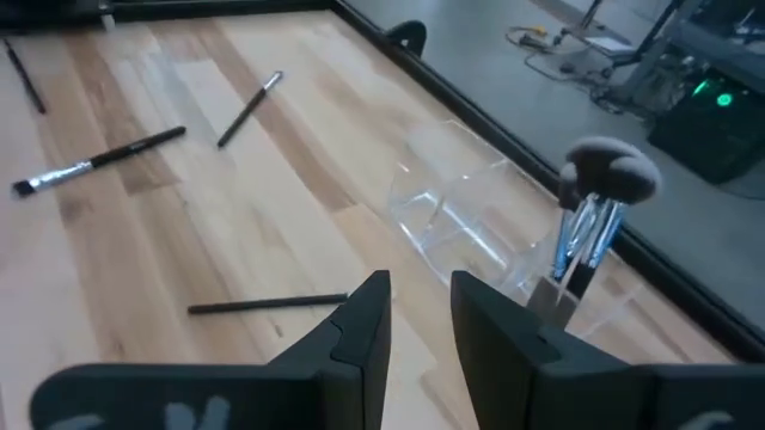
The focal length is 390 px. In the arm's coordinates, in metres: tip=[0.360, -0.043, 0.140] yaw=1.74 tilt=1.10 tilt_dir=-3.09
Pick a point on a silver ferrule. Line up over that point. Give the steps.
Silver ferrule: at (51, 178)
Where the gripper would land: (342, 425)
Error right in the picture: about -0.233 m
Error up in the picture: about 0.154 m
Picture right, in the arm's axes = (cos(yaw), sin(yaw)) = (cos(1.74), sin(1.74)) = (-0.168, 0.986)
Picture up, in the arm's axes = (-sin(yaw), cos(yaw)) = (-0.986, -0.168)
Move = error right * picture right + error up * picture up = -0.233 * (-0.168, 0.986) + 0.154 * (-0.986, -0.168) = (-0.113, -0.256) m
Target = tip + move = (0.360, -0.043) + (-0.113, -0.256) = (0.247, -0.299) m
Distance to move = sqrt((-0.113)^2 + (-0.256)^2) = 0.280 m
Already lined up (within 0.02 m)? 0.280 >= 0.02, so no
